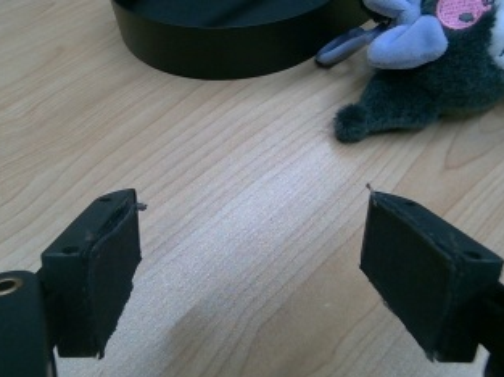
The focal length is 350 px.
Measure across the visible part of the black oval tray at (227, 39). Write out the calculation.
Real span ≈ 12.1 cm
Edges: (124, 39), (330, 39)
Span in the image = 330 - 124 = 206 px
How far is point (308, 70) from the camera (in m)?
0.20
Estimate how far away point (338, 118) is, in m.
0.16
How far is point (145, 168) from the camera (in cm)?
16.3
